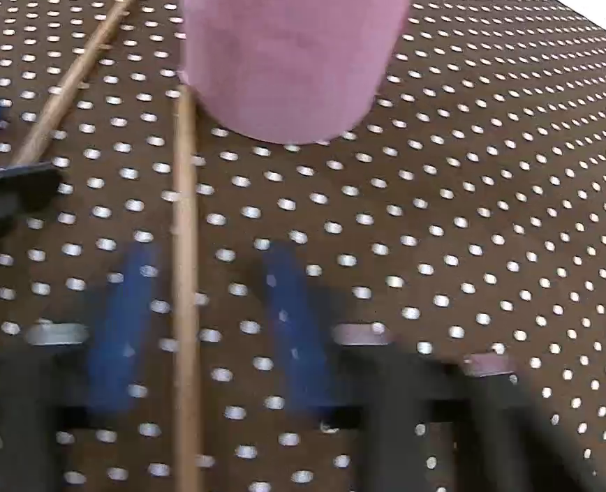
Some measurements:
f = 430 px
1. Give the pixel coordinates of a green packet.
I don't see the green packet anywhere in the frame.
